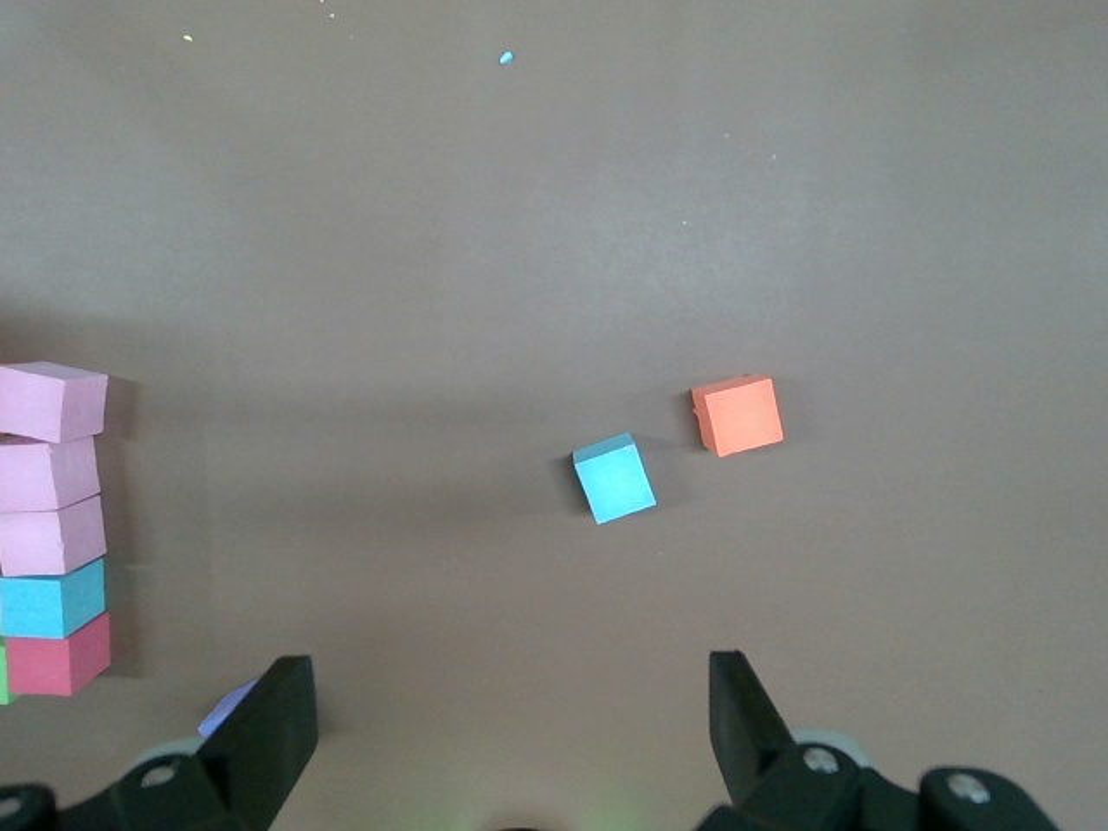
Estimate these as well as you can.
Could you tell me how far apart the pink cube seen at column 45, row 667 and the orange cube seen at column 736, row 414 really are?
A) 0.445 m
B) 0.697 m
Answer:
B)
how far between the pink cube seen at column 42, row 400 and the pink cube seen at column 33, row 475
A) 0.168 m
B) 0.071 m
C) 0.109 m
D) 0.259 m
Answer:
B)
